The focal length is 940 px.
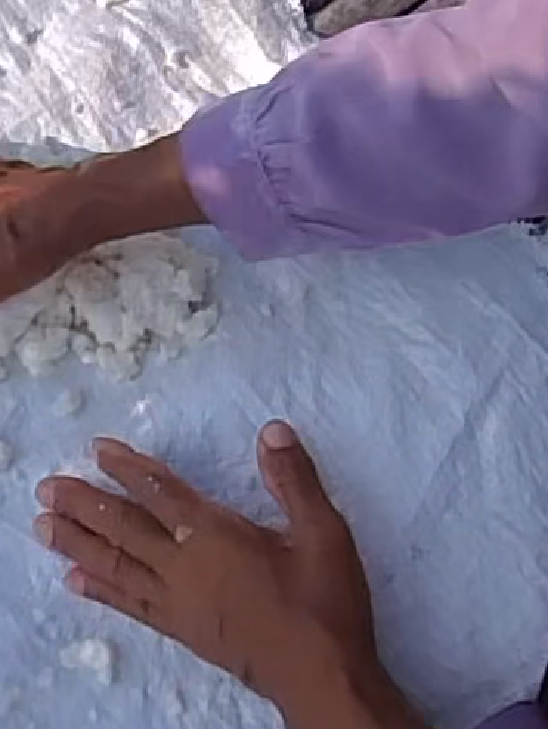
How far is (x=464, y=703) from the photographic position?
443mm

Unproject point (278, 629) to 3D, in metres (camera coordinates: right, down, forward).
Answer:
(0.002, 0.110, 0.409)

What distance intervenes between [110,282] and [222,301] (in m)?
0.063

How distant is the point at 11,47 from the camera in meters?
0.608

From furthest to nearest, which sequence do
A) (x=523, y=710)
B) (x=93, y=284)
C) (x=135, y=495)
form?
(x=93, y=284) > (x=135, y=495) > (x=523, y=710)

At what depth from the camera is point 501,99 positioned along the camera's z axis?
367 millimetres

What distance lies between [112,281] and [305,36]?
8.59 inches

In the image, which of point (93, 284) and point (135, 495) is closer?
point (135, 495)

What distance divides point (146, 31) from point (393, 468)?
332 mm

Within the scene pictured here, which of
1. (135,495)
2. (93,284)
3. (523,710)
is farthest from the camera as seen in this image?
(93,284)

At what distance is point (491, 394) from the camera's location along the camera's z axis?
0.482m

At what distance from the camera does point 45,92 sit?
59.2cm

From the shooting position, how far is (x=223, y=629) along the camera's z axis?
1.396ft

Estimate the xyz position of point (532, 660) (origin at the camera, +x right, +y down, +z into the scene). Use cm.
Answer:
(12.0, 13.5, 44.5)

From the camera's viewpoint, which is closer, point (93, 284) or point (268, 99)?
point (268, 99)

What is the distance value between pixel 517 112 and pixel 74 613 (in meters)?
0.312

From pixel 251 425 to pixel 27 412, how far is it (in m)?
0.127

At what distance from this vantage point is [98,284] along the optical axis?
524mm

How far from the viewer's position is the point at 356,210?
42.7 cm

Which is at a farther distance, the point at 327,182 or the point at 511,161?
the point at 327,182

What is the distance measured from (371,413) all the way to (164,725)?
0.572ft

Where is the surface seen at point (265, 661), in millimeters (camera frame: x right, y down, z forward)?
(-3, 125, 413)

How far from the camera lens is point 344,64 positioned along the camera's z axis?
0.401m
